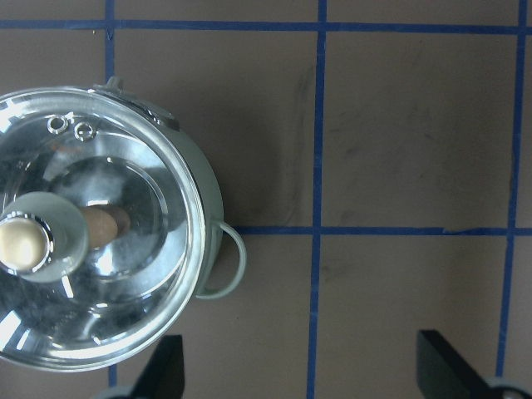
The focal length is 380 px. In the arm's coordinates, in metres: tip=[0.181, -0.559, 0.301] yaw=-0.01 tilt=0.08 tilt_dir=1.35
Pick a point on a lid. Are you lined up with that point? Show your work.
Lid: at (91, 168)
Going straight down, the gripper lands at: (275, 244)
Offset right in the picture: about -0.188 m
Offset up in the picture: about 0.089 m
Picture right, in the arm's axes = (cos(yaw), sin(yaw)) = (cos(-0.01), sin(-0.01)) = (1.000, -0.010)
Picture up, in the arm's axes = (-sin(yaw), cos(yaw)) = (0.010, 1.000)
Move = offset right * picture right + offset up * picture up = -0.188 * (1.000, -0.010) + 0.089 * (0.010, 1.000) = (-0.187, 0.091) m
Target = tip + move = (0.181, -0.559) + (-0.187, 0.091) = (-0.006, -0.468) m
Distance to move = sqrt((-0.187)^2 + 0.091^2) = 0.208 m
Lined up (within 0.02 m)? 0.208 >= 0.02, so no
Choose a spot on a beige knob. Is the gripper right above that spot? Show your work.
Beige knob: at (22, 237)
Going straight down, the gripper lands at: (275, 244)
Offset right in the picture: about -0.174 m
Offset up in the picture: about 0.034 m
Picture right, in the arm's axes = (cos(yaw), sin(yaw)) = (cos(-0.01), sin(-0.01)) = (1.000, -0.010)
Picture up, in the arm's axes = (-sin(yaw), cos(yaw)) = (0.010, 1.000)
Move = offset right * picture right + offset up * picture up = -0.174 * (1.000, -0.010) + 0.034 * (0.010, 1.000) = (-0.174, 0.036) m
Target = tip + move = (0.181, -0.559) + (-0.174, 0.036) = (0.007, -0.523) m
Distance to move = sqrt((-0.174)^2 + 0.036^2) = 0.178 m
Lined up (within 0.02 m)? 0.178 >= 0.02, so no
